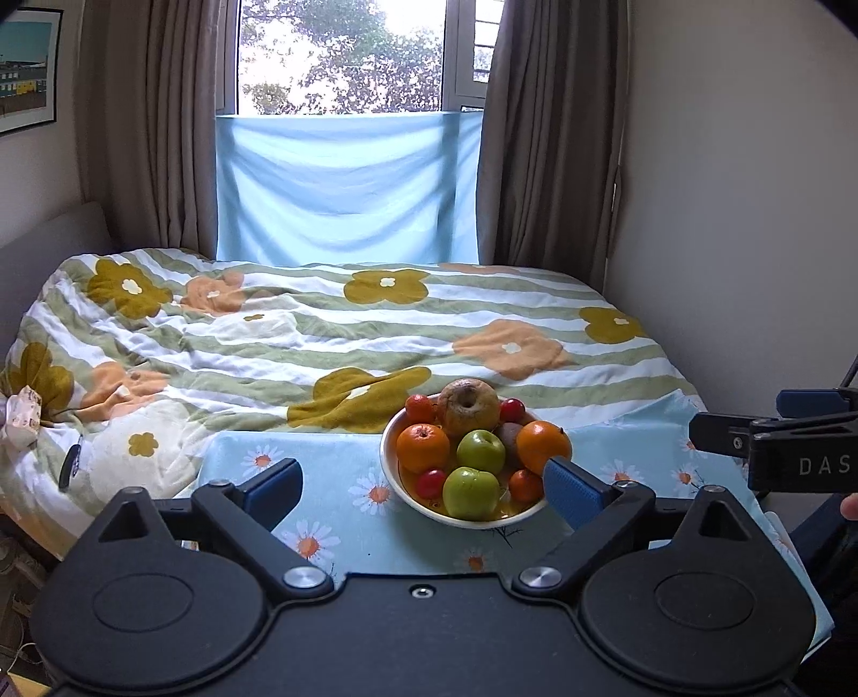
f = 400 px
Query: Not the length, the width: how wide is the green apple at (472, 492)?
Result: It measures about 5.4 cm.
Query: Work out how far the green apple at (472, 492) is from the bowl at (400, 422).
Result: About 13.4 cm.
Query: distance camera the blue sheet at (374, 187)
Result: Looks like 148.9 cm.
